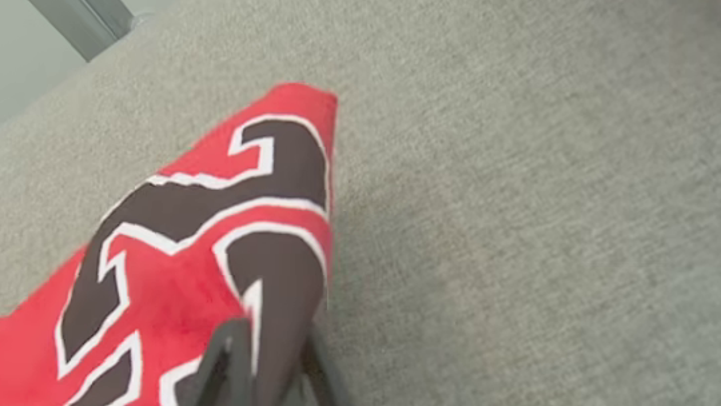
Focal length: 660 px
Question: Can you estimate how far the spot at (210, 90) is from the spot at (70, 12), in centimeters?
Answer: 47.9cm

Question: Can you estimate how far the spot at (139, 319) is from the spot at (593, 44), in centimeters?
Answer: 15.0cm

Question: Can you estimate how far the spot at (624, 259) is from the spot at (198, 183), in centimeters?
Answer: 9.7cm

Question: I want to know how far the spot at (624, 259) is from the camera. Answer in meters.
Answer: 0.159m

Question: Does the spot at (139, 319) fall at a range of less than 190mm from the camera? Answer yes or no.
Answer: Yes

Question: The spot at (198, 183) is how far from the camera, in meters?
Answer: 0.129m

